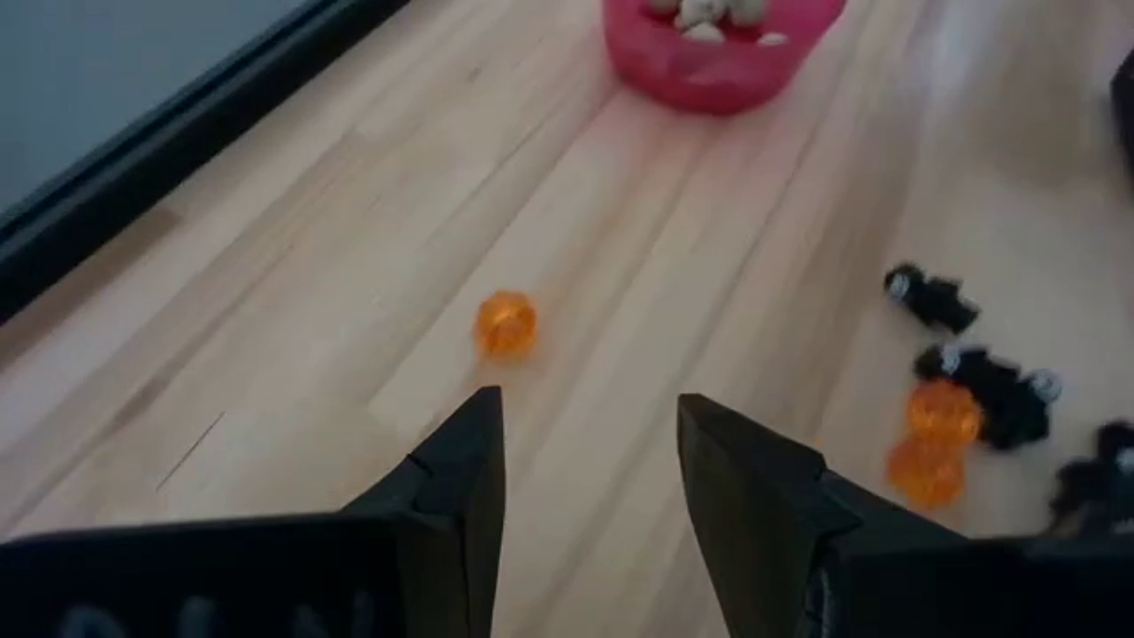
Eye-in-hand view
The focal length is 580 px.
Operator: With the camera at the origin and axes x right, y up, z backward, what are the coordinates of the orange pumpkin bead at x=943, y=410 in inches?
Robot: (5.3, -1.2, -8.1)
